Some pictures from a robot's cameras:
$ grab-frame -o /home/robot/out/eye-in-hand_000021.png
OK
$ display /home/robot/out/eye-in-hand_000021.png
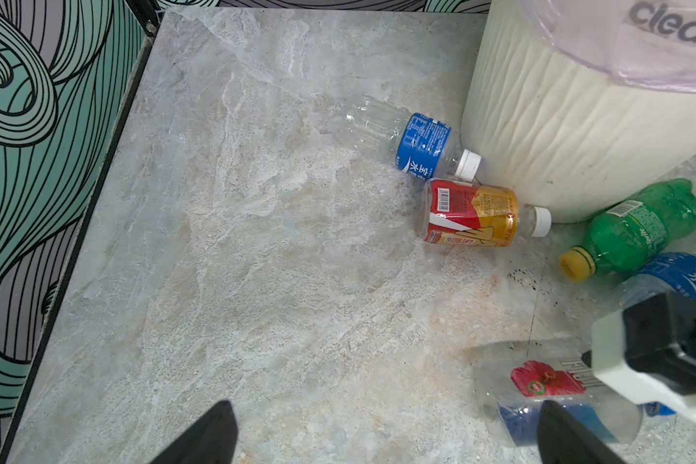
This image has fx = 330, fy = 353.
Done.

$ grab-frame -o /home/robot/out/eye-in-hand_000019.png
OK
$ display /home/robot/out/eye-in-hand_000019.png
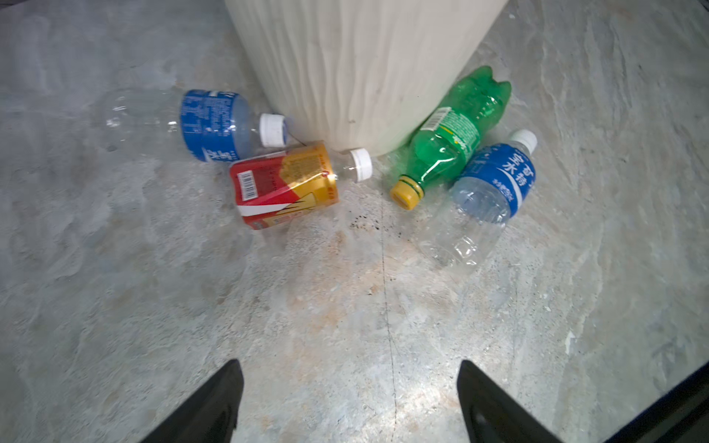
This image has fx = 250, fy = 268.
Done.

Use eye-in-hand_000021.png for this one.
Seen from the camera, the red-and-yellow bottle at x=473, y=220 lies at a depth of 32.5 centimeters.
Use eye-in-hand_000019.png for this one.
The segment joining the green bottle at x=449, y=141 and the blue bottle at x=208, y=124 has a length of 22.3 centimeters.
